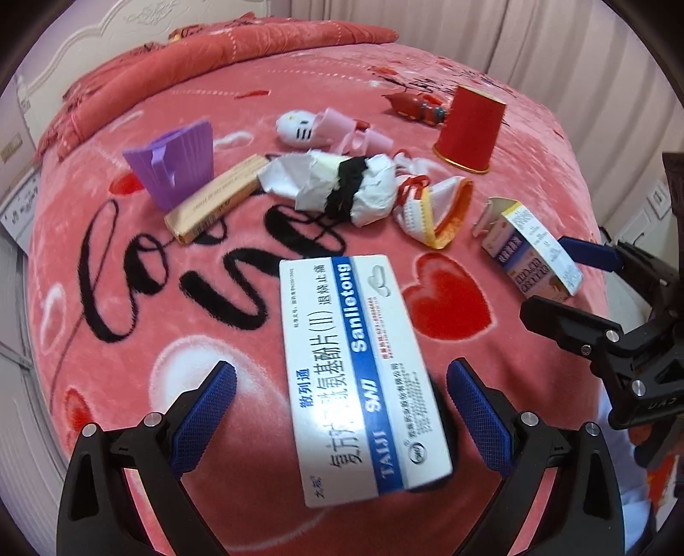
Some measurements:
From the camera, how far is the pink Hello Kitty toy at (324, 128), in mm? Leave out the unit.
176
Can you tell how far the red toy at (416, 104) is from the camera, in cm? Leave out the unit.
25.6
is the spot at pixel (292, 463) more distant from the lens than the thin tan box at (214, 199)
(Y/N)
N
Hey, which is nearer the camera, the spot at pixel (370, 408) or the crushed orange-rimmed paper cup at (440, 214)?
spot at pixel (370, 408)
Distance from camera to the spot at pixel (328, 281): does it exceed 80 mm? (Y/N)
Y
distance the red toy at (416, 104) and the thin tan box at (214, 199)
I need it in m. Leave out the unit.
0.269
